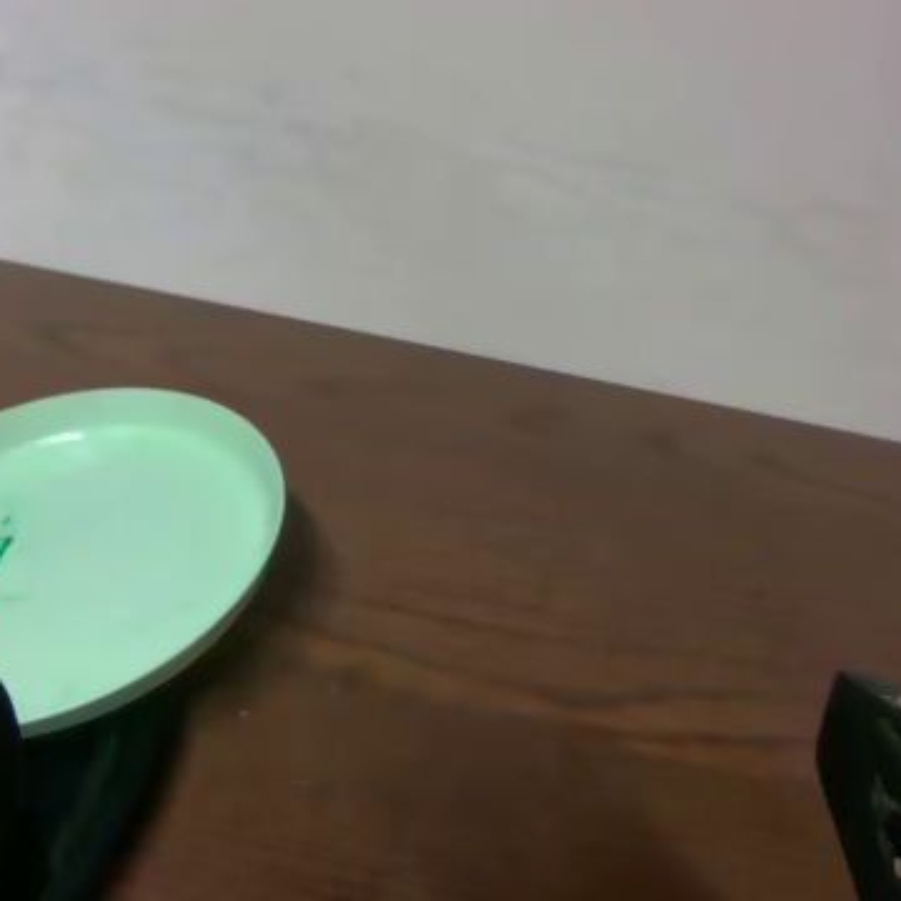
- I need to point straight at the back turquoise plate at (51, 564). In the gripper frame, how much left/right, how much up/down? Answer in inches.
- Go 5.6 inches to the left and 4.2 inches down.
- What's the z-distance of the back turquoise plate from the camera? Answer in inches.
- I'd say 12.8 inches.
